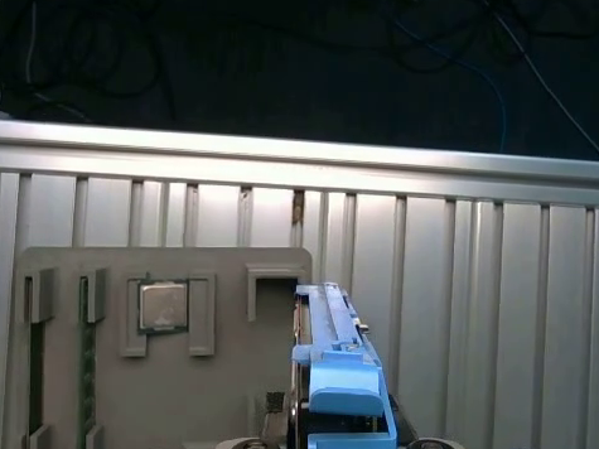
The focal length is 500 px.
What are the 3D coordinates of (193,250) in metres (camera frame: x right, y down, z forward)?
(-0.077, 0.019, 0.363)

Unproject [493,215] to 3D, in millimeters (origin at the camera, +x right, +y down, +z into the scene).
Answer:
(155, -8, 396)

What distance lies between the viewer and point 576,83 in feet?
4.18

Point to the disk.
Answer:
[332, 341]

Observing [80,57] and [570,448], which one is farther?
[80,57]

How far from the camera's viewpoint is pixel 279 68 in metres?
1.22

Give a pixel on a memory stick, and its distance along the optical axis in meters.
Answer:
(87, 379), 0.342 meters

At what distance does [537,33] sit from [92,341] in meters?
1.32

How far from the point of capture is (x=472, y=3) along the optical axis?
125.0 centimetres

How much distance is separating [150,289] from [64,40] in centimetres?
106.1

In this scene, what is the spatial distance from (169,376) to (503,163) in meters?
0.30

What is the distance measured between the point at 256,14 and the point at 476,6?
1.829ft

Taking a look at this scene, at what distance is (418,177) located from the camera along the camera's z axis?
1.283ft

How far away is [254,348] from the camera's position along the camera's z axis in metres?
0.36

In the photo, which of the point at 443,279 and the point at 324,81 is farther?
the point at 324,81

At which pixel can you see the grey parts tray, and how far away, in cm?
(221, 404), 36.1 cm

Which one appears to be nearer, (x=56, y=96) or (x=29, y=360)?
(x=29, y=360)

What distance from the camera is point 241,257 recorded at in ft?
1.20

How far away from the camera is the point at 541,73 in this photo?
1267 mm

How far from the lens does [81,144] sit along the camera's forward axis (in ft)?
1.20

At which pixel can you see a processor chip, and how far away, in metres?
[165, 305], 0.351 metres
